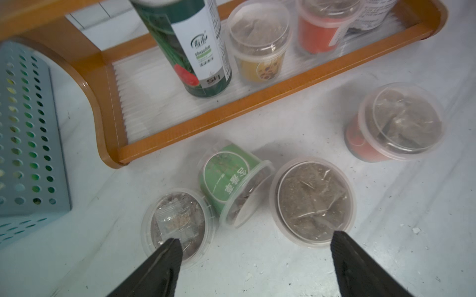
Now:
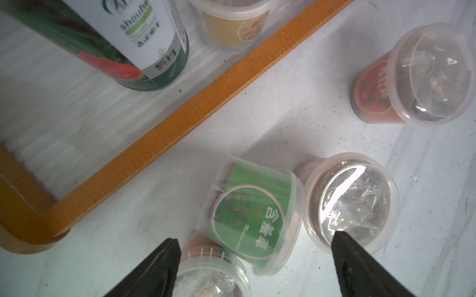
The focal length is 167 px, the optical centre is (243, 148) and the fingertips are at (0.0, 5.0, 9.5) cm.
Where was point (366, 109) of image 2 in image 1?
[353, 142]
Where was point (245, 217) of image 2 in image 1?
[224, 169]
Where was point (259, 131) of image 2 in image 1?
[263, 141]
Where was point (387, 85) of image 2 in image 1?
[359, 120]
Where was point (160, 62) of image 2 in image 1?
[209, 79]
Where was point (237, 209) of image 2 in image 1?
[221, 162]
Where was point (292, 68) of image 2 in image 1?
[298, 105]
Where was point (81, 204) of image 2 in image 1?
[140, 148]
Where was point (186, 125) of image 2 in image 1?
[213, 119]
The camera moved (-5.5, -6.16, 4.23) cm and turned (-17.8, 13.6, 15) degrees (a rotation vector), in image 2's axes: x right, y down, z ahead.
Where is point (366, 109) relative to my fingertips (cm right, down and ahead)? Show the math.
In image 1: (353, 142)
Lens distortion: small
With the camera's turn undone = (353, 142) rotated by (17.8, -13.6, -15) degrees = (298, 69)
Disparity in x = 298 - 366 = -68 px
Pixels from centre = 298 - 243 = 55 px
Depth = (focal length · move right - pixels from centre · move ahead) / disparity = (167 · (-5.5) - 55 · 4.23) / (-68) = (-918.5 - 232.65) / (-68) = -1151.15 / (-68) = 16.9 cm
Right of the camera ≈ 12.4 cm
Down from the camera ≈ -3.8 cm
From the fingertips = (right, down, depth) - fingertips = (12.4, -3.8, 16.9) - (0.0, 5.0, 9.5) = (12.4, -8.8, 7.4) cm
Between the fingers? no
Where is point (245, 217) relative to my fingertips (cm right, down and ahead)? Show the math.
In image 1: (224, 169)
Lens distortion: small
With the camera's turn undone = (224, 169) rotated by (17.8, -13.6, -15) degrees = (181, 127)
Disparity in y = 127 - 217 = -90 px
Pixels from centre = 127 - 148 = -21 px
Depth = (focal length · move down - pixels from centre · move ahead) / disparity = (167 · (-6.16) - (-21) · 4.23) / (-90) = (-1028.72 - (-88.83)) / (-90) = -939.89 / (-90) = 10.4 cm
Right of the camera ≈ 0.1 cm
Down from the camera ≈ 4.1 cm
From the fingertips = (right, down, depth) - fingertips = (0.1, 4.1, 10.4) - (0.0, 5.0, 9.5) = (0.1, -0.9, 0.9) cm
Between the fingers? maybe
